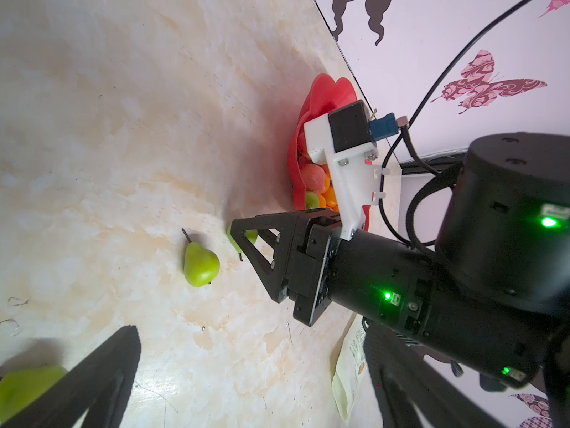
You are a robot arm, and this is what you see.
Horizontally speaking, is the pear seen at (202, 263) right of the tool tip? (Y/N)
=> N.
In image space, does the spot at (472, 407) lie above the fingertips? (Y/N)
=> N.
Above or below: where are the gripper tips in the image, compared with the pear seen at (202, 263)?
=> Below.
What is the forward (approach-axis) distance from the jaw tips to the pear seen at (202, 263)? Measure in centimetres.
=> 10.0 cm.
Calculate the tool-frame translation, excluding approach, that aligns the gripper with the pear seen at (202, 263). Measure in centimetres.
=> 3.8 cm to the left, 4.6 cm down.
